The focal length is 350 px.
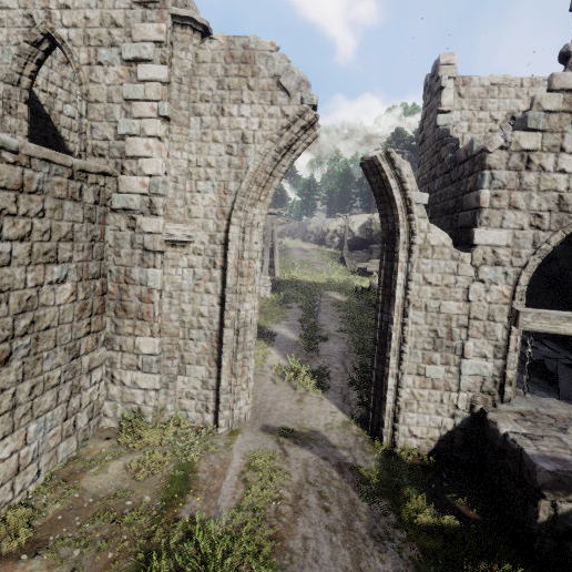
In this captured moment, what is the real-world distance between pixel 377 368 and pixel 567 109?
695 centimetres

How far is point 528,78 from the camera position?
12.2m

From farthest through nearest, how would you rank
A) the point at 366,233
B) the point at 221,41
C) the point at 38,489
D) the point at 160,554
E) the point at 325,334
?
the point at 366,233, the point at 325,334, the point at 221,41, the point at 38,489, the point at 160,554

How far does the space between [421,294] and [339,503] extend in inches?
180

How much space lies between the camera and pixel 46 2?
788 cm

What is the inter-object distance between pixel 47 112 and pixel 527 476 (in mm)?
15689

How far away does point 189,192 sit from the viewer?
8.40 m

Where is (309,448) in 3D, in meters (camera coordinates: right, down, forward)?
(0.55, 3.68, 8.33)

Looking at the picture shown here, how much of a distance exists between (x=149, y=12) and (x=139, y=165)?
11.1 ft

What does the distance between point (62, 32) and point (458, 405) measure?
1254 cm

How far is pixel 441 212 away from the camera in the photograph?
10257mm

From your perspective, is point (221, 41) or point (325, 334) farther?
point (325, 334)

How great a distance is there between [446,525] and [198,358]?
6008mm

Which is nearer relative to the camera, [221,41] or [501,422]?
[501,422]

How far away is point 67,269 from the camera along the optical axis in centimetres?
712

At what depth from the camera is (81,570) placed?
546 cm

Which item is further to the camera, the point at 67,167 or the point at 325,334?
the point at 325,334

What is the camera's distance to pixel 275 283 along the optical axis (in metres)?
23.8

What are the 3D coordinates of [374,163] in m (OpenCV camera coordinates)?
(2.02, -2.82, 7.97)

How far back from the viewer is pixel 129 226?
8.24 m

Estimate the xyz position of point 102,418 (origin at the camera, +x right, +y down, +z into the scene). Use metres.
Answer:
(-4.48, 3.21, 8.85)

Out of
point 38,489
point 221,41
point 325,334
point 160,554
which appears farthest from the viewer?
point 325,334

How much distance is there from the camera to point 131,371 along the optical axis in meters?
8.64
